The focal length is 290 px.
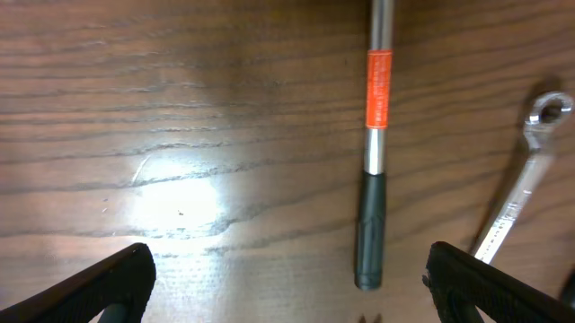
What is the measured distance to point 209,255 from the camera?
0.172m

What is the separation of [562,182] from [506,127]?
0.189 feet

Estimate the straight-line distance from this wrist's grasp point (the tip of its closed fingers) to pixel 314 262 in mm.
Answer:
92

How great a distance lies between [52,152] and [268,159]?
0.348 ft

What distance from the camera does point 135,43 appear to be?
126 mm

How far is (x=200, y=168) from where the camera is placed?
0.151 meters

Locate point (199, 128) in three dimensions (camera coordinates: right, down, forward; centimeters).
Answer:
(-4.2, -1.5, 14.3)

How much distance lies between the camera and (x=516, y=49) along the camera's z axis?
0.139 metres

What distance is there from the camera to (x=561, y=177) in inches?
6.66

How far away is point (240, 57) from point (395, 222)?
127mm

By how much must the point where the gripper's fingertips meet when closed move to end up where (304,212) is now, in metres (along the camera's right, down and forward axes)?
(0.011, -0.005, 0.071)

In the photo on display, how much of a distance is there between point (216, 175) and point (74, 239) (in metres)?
0.091

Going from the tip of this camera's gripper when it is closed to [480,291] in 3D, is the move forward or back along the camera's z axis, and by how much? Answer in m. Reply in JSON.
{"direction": "back", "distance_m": 0.025}

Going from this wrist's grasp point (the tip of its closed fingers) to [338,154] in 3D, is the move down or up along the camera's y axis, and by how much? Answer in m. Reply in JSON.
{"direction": "up", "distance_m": 0.038}

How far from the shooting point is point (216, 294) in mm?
185

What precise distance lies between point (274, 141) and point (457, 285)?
0.097 meters

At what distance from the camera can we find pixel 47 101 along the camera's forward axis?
132 millimetres

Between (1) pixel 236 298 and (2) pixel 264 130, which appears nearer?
(2) pixel 264 130

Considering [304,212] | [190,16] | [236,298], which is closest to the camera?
[190,16]

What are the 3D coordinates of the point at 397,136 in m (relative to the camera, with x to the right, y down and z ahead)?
(0.059, -0.012, 0.152)

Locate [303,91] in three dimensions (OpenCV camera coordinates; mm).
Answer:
(9, -33, 139)

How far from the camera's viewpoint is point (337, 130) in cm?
14.8

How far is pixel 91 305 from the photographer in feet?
0.221

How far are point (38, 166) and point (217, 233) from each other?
9.6 cm

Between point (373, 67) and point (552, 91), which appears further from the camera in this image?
point (552, 91)

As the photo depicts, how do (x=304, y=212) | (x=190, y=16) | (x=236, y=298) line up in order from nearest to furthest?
(x=190, y=16)
(x=304, y=212)
(x=236, y=298)

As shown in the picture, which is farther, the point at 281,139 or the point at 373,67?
the point at 281,139
